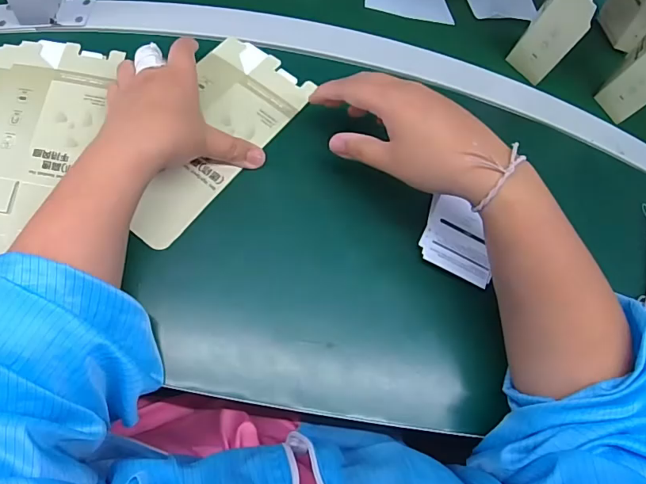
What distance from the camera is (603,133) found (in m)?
0.47

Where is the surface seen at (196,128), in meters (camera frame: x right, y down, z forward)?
(-0.084, -0.080, 0.325)

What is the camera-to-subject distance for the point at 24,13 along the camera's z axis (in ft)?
1.18

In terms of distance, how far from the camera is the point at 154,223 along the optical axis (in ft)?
1.13

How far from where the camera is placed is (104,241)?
0.27 metres

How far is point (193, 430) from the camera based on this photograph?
1.311 ft

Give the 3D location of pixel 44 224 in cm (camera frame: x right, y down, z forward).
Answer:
(-16.4, -1.5, 25.9)

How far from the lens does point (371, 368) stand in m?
0.34

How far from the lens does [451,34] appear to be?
18.55 inches

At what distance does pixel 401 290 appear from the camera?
14.27 inches

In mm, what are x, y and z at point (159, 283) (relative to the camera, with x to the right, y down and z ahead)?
(-117, 29, 338)

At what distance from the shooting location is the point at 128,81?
0.33 m

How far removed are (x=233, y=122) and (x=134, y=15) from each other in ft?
0.51
